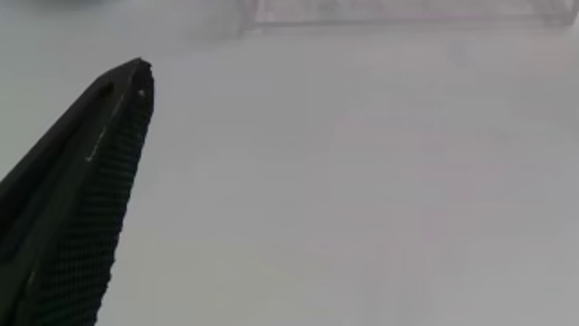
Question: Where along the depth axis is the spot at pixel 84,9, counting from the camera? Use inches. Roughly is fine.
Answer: The distance between the lens and the spot at pixel 84,9 is 18 inches.

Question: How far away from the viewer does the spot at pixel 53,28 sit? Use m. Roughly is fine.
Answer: Measured from the camera, the spot at pixel 53,28 is 0.43 metres away.

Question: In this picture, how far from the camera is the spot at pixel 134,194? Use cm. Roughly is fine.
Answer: The distance between the lens and the spot at pixel 134,194 is 32 centimetres.

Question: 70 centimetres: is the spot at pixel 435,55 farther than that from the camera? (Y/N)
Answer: N

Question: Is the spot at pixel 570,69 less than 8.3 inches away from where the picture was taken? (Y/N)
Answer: N

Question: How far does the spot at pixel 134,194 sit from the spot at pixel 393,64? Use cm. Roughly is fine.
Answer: A string stretched from the spot at pixel 393,64 to the spot at pixel 134,194 would measure 18 centimetres.

